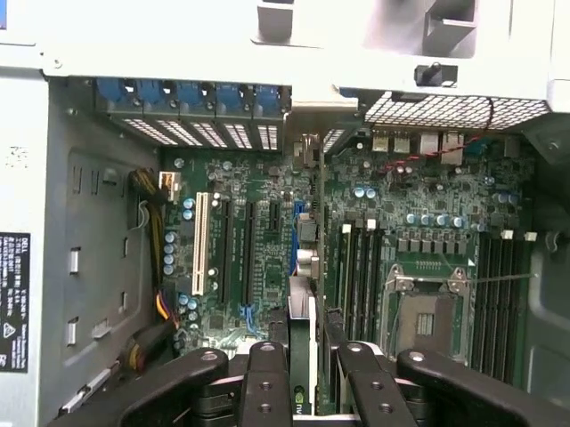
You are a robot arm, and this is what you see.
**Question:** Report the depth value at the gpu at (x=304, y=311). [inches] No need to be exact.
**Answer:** 6 inches.

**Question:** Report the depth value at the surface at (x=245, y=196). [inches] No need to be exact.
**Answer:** 12 inches.

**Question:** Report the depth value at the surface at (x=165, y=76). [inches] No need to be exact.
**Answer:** 6 inches.

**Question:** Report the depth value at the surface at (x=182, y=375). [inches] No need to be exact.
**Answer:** 4 inches.

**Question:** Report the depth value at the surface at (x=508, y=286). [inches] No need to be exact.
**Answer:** 12 inches.

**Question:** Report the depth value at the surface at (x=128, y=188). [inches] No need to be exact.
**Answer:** 10 inches.

